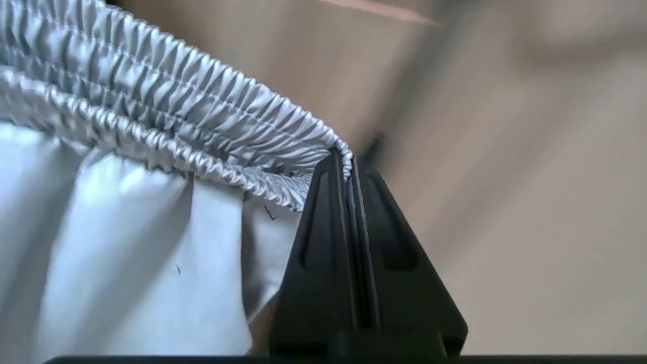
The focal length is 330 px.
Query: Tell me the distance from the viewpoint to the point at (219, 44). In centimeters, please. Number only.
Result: 43.8
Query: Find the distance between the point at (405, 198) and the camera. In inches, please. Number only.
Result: 18.7
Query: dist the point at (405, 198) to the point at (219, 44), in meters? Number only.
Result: 0.333
